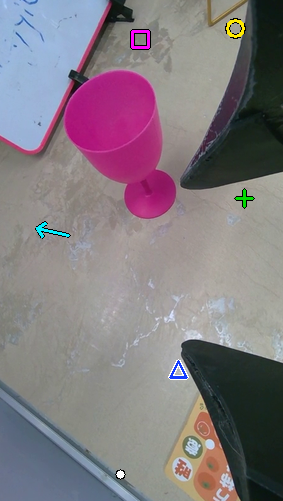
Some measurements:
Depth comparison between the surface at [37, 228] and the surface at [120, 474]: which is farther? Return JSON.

{"answer": "surface at [37, 228]"}

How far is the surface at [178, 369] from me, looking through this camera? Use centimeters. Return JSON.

{"answer_cm": 32.3}

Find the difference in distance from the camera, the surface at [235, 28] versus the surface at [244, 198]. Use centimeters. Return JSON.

{"answer_cm": 6.3}

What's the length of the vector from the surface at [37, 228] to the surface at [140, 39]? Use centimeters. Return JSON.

{"answer_cm": 36.3}

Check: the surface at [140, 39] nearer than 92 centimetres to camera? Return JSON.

{"answer": true}

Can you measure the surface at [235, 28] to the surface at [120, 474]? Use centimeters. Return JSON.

{"answer_cm": 63.6}

